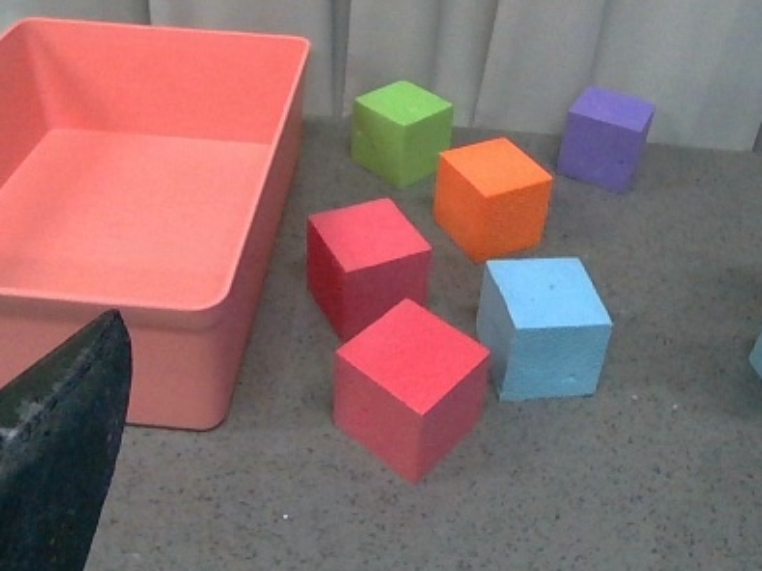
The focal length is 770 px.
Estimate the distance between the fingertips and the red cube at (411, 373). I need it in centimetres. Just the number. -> 30.1
